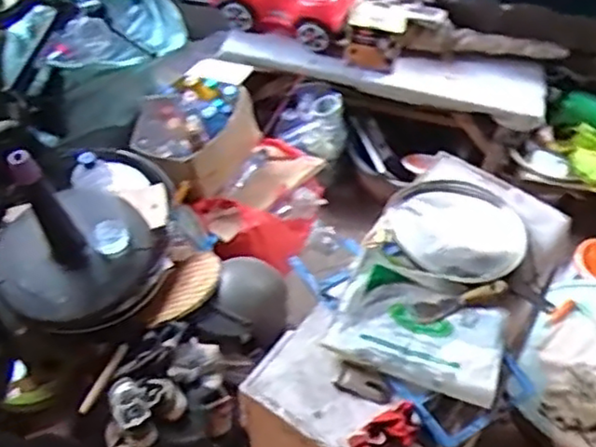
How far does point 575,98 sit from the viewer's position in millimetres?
2279

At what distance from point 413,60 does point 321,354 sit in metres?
1.360

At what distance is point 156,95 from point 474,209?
0.965 metres

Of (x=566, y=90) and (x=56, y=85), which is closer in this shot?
(x=56, y=85)

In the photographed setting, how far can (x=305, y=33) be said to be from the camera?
87.40 inches

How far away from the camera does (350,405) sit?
45.54 inches

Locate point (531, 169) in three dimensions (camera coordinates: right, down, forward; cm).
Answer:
(79.4, -18.2, 235.3)

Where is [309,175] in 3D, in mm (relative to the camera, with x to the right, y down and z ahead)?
(35, -143, 2057)

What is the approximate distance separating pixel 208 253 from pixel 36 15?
0.742 metres

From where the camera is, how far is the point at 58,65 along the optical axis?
182.8cm

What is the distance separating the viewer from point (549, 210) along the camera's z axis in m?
1.449

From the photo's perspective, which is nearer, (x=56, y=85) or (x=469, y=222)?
(x=469, y=222)

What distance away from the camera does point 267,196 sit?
6.699 ft

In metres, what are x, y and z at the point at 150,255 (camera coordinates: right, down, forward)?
(-0.351, 0.076, 1.637)

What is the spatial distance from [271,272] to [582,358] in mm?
926

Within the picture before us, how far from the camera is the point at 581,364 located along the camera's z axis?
6.298ft

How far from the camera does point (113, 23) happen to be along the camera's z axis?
74.93 inches

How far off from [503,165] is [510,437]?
3.047ft

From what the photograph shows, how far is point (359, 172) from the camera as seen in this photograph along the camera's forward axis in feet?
8.078

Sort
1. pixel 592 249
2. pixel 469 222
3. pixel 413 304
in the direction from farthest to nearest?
1. pixel 592 249
2. pixel 469 222
3. pixel 413 304

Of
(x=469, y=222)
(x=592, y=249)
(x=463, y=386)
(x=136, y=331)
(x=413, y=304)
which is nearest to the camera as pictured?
(x=463, y=386)

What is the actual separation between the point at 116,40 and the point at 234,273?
749mm

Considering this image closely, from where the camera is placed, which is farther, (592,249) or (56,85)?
(592,249)
